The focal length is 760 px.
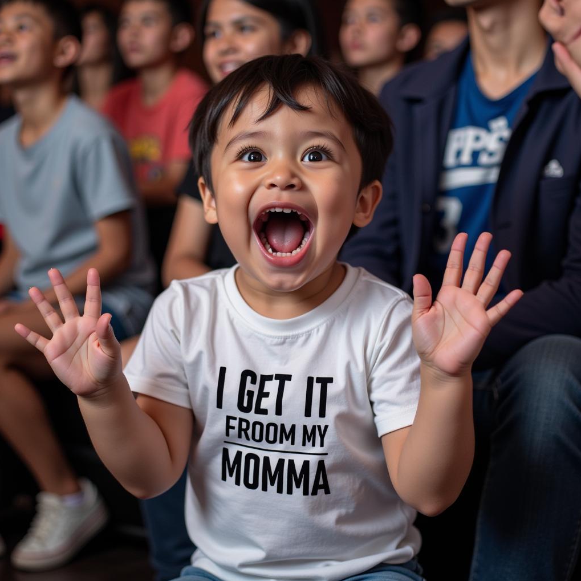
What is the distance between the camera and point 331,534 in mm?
896

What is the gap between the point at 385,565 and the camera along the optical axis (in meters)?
0.91

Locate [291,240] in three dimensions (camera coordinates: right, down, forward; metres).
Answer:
(0.00, -0.06, 0.91)

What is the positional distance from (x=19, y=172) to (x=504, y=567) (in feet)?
4.76

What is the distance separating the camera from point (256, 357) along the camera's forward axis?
0.92 meters

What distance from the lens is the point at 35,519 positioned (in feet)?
5.16

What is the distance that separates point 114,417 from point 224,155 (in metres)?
0.34

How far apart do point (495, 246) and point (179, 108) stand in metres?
1.57

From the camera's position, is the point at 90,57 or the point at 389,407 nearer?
the point at 389,407

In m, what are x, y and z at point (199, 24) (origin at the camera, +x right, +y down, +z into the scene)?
(-0.21, -0.61, 1.73)

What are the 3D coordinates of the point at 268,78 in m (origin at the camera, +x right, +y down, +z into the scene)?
(-0.03, -0.25, 0.90)

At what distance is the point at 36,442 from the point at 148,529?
443 millimetres

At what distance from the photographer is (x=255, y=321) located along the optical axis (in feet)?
3.06

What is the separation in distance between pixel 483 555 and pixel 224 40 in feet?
3.75

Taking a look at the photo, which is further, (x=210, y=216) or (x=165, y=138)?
(x=165, y=138)

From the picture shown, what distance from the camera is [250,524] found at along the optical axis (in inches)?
35.6

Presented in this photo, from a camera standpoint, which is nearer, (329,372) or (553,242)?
(329,372)

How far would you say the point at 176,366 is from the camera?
94 cm

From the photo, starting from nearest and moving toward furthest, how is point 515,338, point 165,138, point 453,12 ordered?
point 515,338 < point 165,138 < point 453,12

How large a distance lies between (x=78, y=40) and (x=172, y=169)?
48 cm

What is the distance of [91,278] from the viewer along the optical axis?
0.82 m

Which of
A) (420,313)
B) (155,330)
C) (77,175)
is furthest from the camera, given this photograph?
(77,175)

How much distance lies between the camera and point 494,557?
0.97 m
